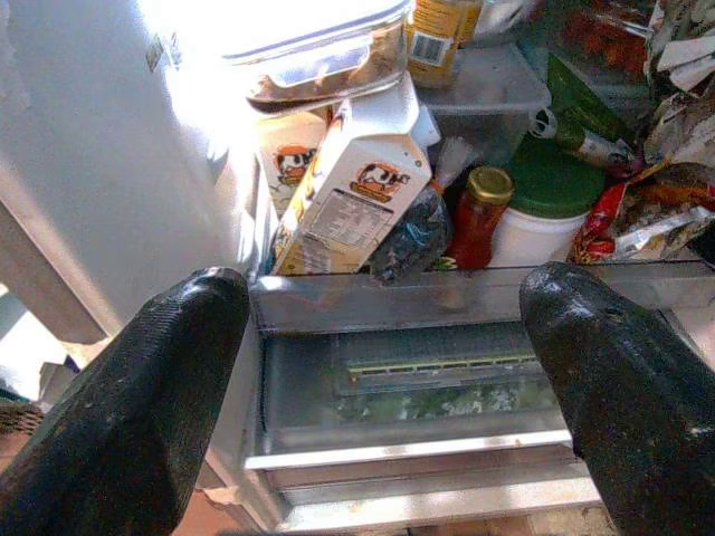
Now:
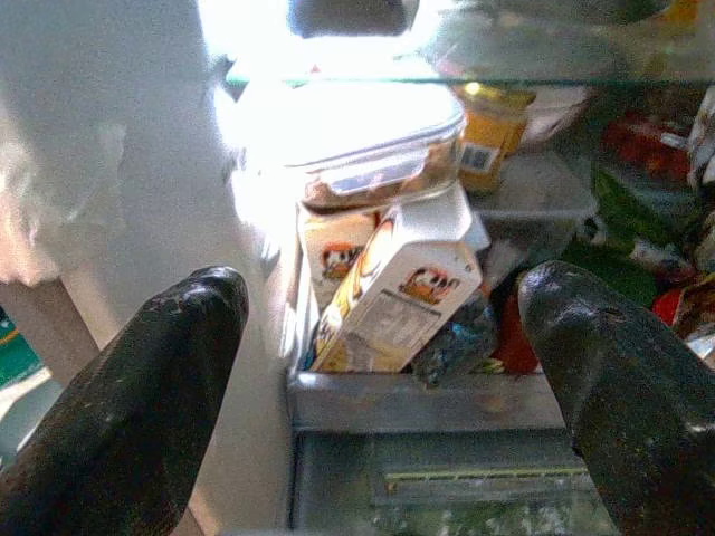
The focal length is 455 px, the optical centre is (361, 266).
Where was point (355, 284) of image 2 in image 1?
[308, 184]
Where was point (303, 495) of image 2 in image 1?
[272, 390]
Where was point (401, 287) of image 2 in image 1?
[352, 185]
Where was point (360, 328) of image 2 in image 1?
[315, 229]
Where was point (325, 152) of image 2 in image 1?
[265, 40]
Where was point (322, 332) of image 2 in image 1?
[280, 236]
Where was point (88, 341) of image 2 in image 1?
[12, 225]
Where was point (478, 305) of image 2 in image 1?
[432, 204]
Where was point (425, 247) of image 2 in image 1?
[373, 142]
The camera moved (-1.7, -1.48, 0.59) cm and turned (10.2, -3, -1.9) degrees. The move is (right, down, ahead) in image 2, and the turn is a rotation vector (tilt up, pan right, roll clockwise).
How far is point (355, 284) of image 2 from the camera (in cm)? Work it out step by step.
Match in image 1: (308, 184)
Lens distortion: small
Without the rotation = (308, 184) rotated by (-10.2, 3, 1.9) degrees = (334, 265)
Shift in x = 334 - 355 = -21 px
Pixels from centre = 334 - 361 = -27 px
Depth = (focal length * move right - pixels from centre * move ahead) / shift = (455 * (-1.7) - (-27) * 0.59) / (-21) = (-773.5 - (-15.93)) / (-21) = -757.57 / (-21) = 36.1 cm
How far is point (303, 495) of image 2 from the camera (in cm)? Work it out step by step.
Match in image 1: (272, 390)
Lens distortion: small
Without the rotation = (272, 390) rotated by (-10.2, 3, 1.9) degrees = (286, 478)
Shift in x = 286 - 303 = -17 px
Pixels from centre = 286 - 361 = -75 px
Depth = (focal length * move right - pixels from centre * move ahead) / shift = (455 * (-1.7) - (-75) * 0.59) / (-17) = (-773.5 - (-44.25)) / (-17) = -729.25 / (-17) = 42.9 cm
